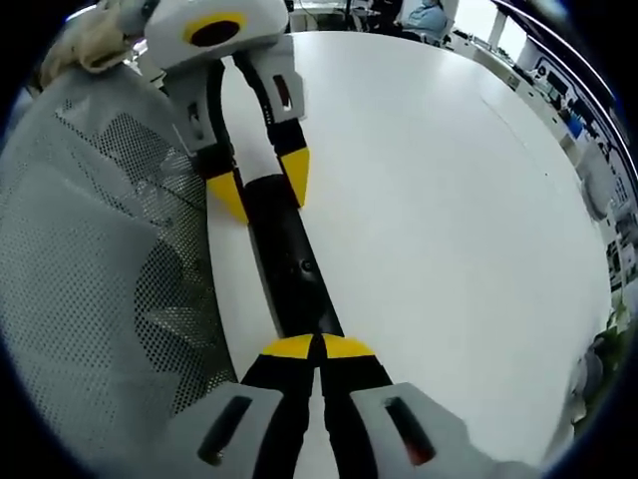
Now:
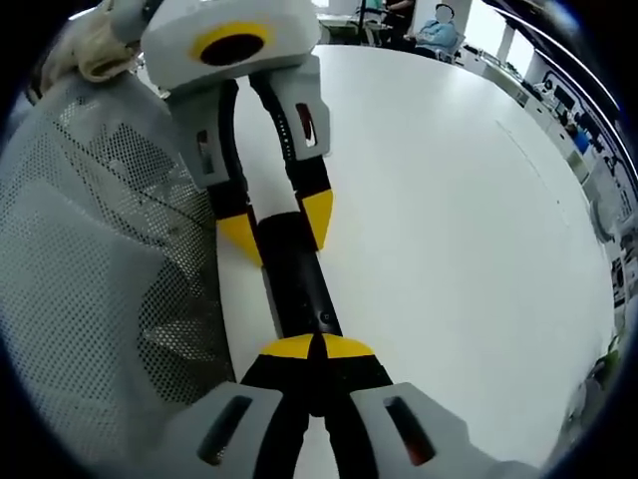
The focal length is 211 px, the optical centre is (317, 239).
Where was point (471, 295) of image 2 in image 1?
[456, 255]
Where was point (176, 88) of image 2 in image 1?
[171, 68]
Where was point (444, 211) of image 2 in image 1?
[425, 175]
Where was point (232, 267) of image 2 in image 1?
[221, 229]
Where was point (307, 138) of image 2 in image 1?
[284, 104]
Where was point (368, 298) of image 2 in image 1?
[350, 253]
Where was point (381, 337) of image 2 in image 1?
[365, 291]
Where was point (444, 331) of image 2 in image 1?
[430, 288]
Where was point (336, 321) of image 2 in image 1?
[318, 273]
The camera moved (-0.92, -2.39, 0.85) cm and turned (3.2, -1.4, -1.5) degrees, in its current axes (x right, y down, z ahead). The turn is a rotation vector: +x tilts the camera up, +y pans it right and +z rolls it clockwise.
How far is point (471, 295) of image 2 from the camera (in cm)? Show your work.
In image 1: (456, 255)
Lens distortion: too large to triangulate
Depth by eye ≈ 14.4 cm
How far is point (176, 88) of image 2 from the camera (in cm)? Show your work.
In image 1: (171, 68)
Lens distortion: too large to triangulate
Depth by eye ≈ 6.4 cm
